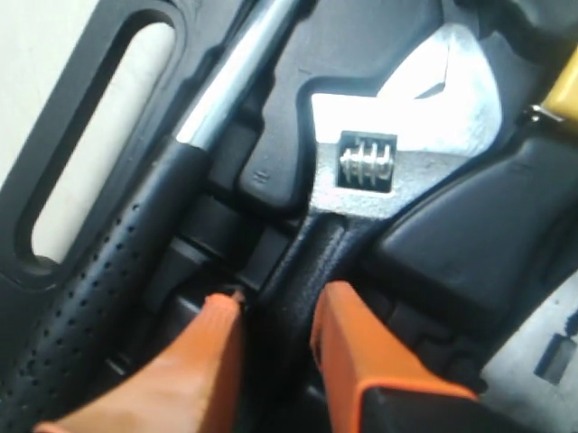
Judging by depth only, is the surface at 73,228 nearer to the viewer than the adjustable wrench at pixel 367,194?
No.
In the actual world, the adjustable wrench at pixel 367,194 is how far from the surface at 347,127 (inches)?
Approximately 0.8 in.
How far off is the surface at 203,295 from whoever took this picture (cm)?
Approximately 13.6 cm.
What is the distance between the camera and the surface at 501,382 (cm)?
Approximately 11.2 cm.
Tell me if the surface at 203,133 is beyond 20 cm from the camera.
No.
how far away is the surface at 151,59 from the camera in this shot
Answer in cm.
Approximately 16.1 cm.
